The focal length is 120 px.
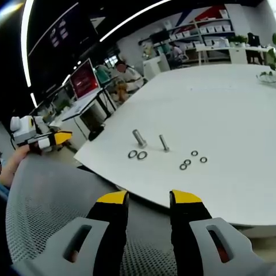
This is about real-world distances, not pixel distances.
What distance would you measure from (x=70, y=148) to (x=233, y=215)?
3690 mm

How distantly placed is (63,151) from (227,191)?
395.2cm

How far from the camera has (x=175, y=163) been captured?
1.032 ft

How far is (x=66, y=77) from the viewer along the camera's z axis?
4.615 metres

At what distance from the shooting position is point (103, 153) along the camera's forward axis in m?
0.505

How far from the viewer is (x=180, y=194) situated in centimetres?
9.1

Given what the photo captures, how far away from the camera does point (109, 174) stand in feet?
1.284

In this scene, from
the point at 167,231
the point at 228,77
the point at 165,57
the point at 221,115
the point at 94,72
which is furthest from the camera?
the point at 165,57

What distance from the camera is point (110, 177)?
1.246 ft

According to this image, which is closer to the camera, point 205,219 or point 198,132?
point 205,219

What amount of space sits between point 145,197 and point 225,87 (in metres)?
0.639

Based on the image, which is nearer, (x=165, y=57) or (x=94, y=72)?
(x=94, y=72)

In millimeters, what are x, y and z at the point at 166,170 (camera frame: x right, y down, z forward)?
(75, 86, 309)

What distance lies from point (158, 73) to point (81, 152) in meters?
3.926

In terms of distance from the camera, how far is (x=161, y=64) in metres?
3.815

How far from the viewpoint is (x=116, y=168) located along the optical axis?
39.7 centimetres

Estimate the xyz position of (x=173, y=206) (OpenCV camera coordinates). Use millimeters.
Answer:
(26, 51, 78)
